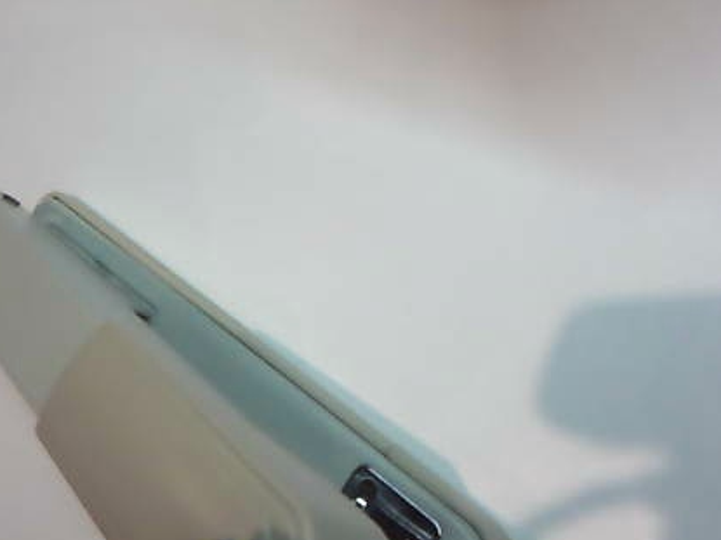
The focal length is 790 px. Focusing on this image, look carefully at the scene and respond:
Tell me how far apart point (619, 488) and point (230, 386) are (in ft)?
0.266

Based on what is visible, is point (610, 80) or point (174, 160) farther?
point (174, 160)

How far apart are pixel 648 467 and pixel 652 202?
0.051m

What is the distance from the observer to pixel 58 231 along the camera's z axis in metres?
0.205

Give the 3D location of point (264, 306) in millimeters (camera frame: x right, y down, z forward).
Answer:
(-23, 9, 186)

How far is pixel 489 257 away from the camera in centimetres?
16.8

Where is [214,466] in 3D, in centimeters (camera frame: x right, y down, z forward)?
(-2.1, 2.9, 11.6)

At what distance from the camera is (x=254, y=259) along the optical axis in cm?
19.1

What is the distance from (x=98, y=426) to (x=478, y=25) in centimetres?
12.3

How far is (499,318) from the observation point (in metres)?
0.163

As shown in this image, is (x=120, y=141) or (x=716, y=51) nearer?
(x=716, y=51)

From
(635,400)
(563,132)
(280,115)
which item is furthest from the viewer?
(280,115)

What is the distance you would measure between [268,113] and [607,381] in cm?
10.5

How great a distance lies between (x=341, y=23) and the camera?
201mm

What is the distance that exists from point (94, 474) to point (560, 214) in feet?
0.336

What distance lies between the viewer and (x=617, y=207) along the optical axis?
16.1cm

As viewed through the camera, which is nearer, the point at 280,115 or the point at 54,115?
the point at 280,115

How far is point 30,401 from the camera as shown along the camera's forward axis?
148 millimetres

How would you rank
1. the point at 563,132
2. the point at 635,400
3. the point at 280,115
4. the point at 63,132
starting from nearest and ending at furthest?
1. the point at 635,400
2. the point at 563,132
3. the point at 280,115
4. the point at 63,132

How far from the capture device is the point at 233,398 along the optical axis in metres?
0.172

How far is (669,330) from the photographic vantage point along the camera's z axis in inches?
5.92

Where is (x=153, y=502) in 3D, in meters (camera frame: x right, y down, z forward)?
(-0.031, 0.035, 0.119)

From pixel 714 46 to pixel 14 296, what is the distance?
0.152 m
